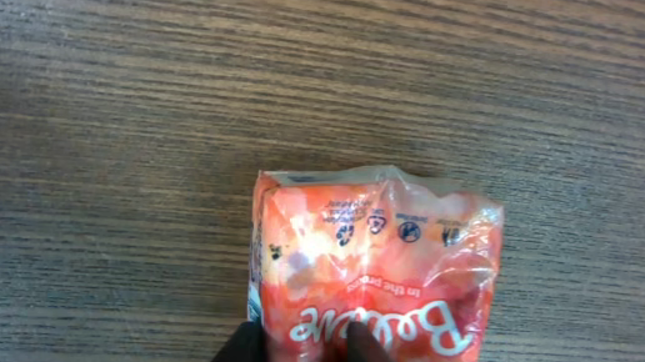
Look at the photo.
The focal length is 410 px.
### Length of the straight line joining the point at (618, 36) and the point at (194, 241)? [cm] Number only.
12.5

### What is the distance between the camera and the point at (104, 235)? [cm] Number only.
9.9

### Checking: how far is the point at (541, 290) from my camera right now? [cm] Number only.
12.0

